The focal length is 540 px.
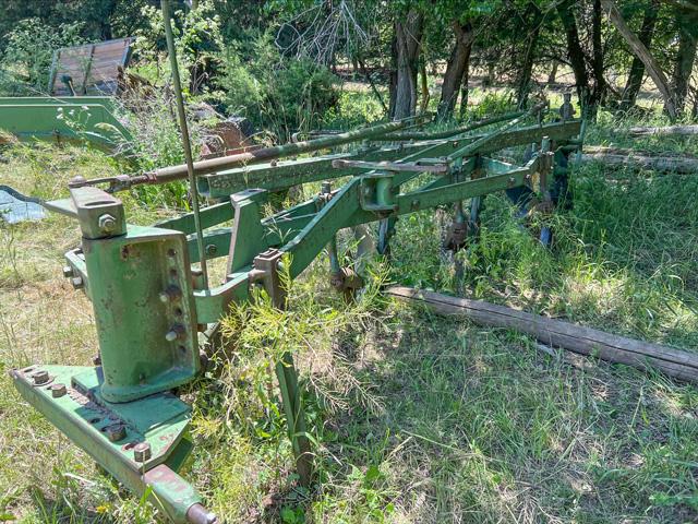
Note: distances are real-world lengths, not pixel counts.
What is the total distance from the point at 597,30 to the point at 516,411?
29.8ft

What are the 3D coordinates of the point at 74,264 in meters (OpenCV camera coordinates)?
(-1.14, 0.01, 2.27)

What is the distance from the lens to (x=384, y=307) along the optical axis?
12.2 ft

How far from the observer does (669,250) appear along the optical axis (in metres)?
4.46

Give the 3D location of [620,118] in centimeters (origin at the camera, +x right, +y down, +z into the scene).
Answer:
(398, -211, 799)

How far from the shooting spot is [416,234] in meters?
4.45

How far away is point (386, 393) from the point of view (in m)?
2.96

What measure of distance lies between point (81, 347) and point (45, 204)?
1463 mm

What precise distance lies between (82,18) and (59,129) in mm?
14986

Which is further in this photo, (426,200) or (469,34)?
(469,34)

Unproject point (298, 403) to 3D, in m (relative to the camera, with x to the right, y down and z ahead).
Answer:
(-0.21, 0.58, 2.22)

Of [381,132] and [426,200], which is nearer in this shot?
[426,200]

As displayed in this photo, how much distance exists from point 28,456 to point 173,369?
39.1 inches

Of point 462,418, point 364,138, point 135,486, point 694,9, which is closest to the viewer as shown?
point 135,486

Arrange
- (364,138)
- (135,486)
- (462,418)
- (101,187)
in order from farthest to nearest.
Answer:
(101,187)
(364,138)
(462,418)
(135,486)

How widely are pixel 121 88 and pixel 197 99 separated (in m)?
0.95

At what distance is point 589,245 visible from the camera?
4203 millimetres

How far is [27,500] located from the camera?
2289 millimetres

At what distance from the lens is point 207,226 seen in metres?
2.83

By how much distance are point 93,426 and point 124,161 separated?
4466mm

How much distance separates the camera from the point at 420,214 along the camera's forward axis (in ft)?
15.3

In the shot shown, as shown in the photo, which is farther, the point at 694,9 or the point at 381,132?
the point at 694,9

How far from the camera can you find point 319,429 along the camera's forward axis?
2.57 metres
